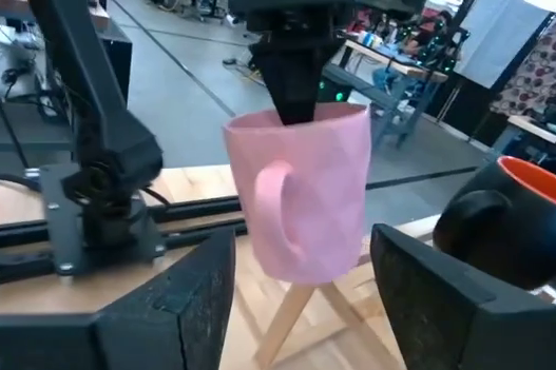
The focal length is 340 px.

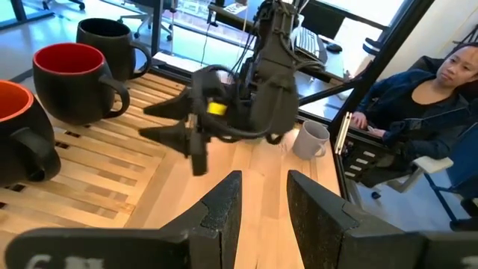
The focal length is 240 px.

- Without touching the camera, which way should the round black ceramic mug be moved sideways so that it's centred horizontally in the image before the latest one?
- Left
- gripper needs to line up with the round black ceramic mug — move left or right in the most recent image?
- Left
